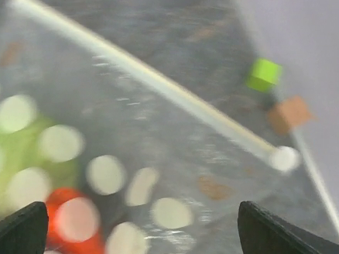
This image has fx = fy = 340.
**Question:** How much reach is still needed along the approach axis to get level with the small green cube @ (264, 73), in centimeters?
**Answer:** 23.1 centimetres

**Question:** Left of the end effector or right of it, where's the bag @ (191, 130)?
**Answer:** right

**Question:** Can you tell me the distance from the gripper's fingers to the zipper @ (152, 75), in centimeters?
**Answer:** 15.1 centimetres

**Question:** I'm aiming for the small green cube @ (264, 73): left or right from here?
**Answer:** right

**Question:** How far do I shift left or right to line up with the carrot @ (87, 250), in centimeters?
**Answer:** left 3.8 centimetres

